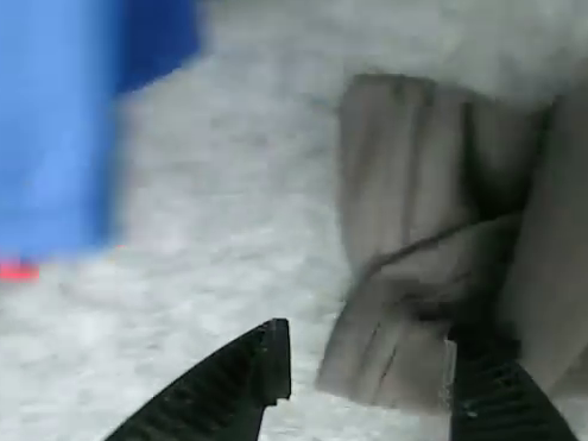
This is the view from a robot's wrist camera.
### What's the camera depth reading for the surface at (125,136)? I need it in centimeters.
The surface at (125,136) sits about 13.7 centimeters away.

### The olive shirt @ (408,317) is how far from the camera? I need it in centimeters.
Its depth is about 15.5 centimeters.

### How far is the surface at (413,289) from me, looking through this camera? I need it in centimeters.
Looks like 15.2 centimeters.

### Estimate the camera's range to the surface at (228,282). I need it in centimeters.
About 16.0 centimeters.

